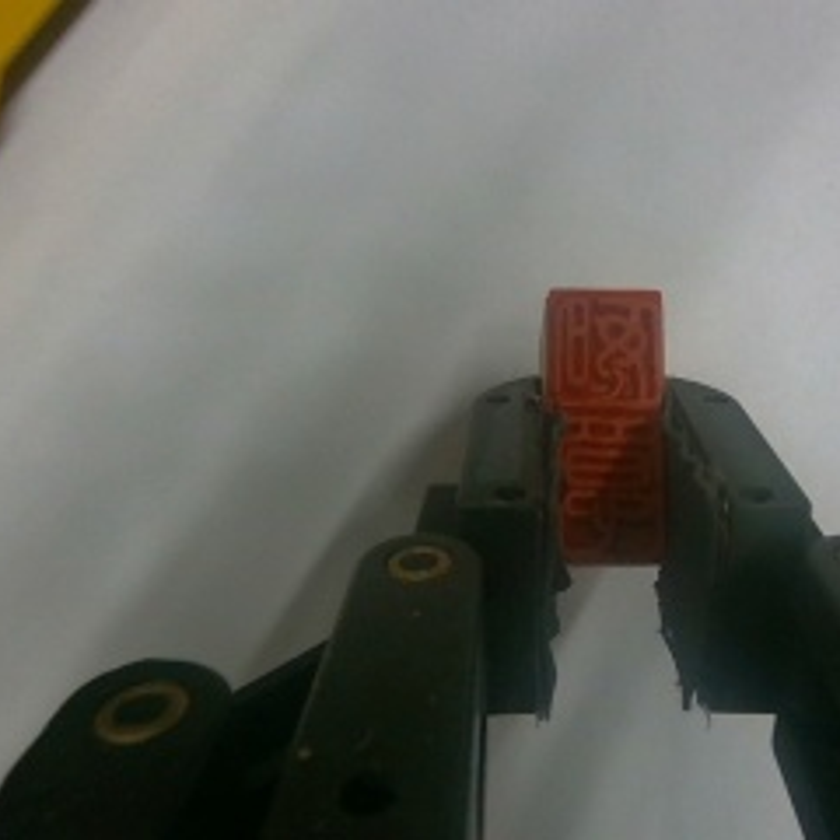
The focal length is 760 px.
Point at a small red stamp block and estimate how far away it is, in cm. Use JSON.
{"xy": [603, 323], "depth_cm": 10.2}
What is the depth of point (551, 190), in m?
0.143
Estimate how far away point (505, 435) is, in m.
0.093
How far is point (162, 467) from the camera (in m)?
0.131
